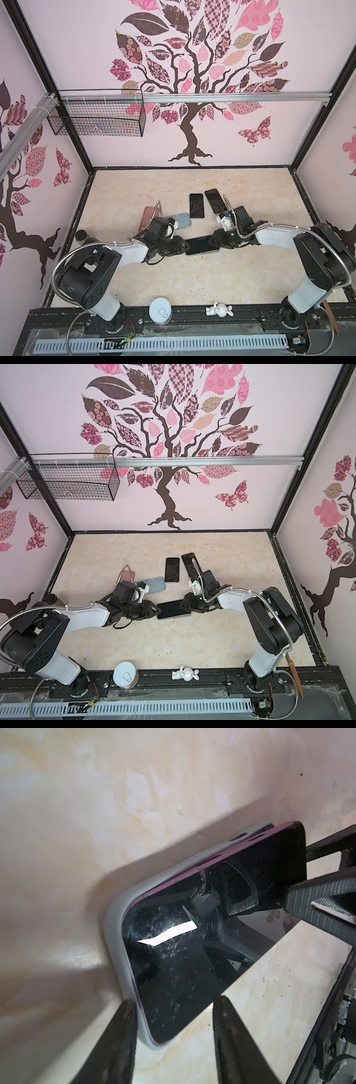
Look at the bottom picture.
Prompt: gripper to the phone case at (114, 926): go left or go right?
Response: Left, that's it.

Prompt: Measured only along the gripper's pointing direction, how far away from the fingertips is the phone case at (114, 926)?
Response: Around 15 mm forward.

